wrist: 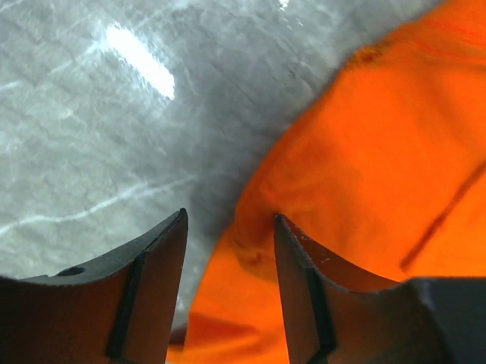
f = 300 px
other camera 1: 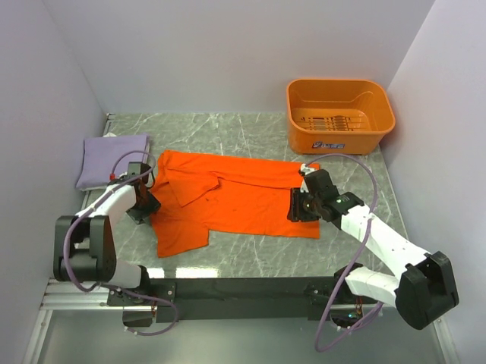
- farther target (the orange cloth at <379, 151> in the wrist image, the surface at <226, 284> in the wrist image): the surface at <226, 284> in the wrist image
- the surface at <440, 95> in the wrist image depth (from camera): 5 inches
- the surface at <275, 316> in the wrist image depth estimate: 8 inches
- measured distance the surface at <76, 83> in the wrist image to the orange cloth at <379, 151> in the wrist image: 6 inches
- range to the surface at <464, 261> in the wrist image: 7 inches
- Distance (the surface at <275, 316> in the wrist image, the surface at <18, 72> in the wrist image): 8 inches
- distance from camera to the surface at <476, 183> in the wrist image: 6 inches
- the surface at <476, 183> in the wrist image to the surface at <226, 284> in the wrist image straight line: 6 inches
